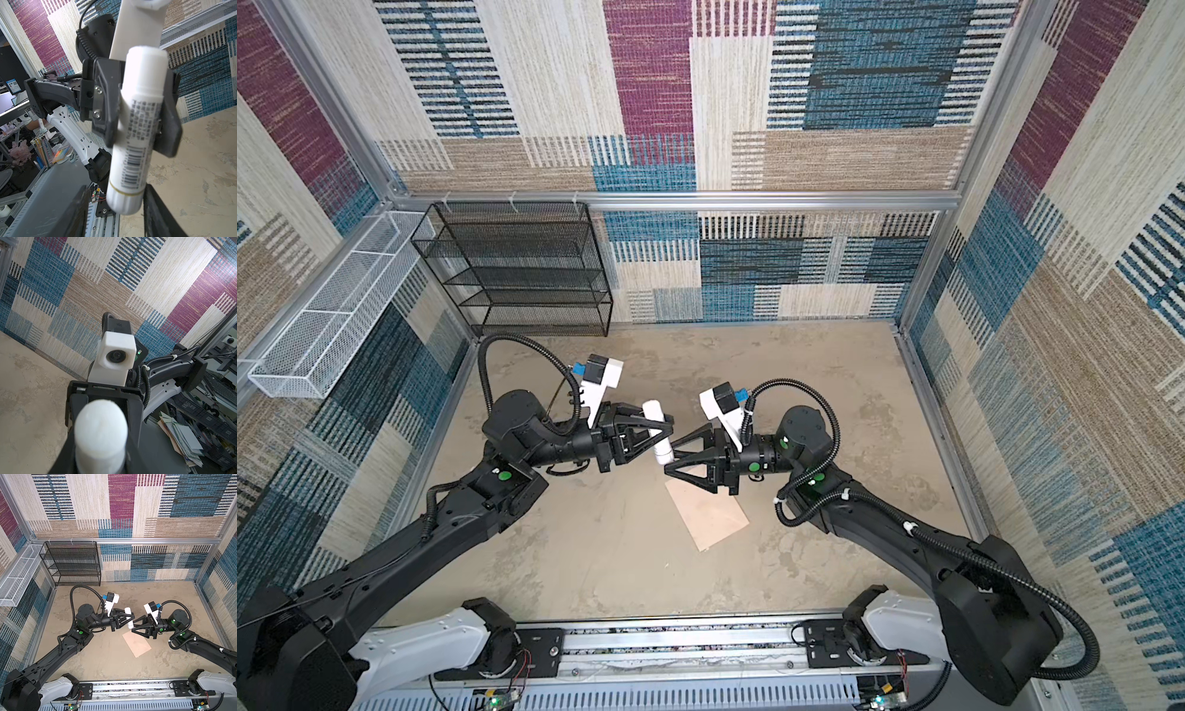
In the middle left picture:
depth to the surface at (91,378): 205 mm
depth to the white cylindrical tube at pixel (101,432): 54 mm
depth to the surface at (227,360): 572 mm
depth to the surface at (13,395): 406 mm
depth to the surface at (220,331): 687 mm
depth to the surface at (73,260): 564 mm
